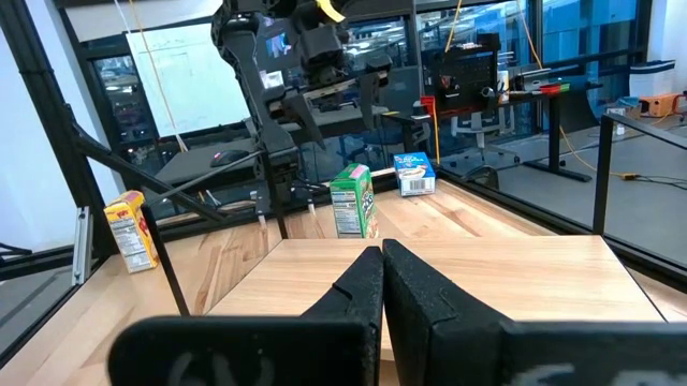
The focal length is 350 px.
How much more forward travel do the fingers need to be level with the green cereal box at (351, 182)?
A. 37.3 cm
B. 67.2 cm
A. 37.3 cm
Sideways distance, fingertips to the green cereal box?
Left by 1.0 cm.
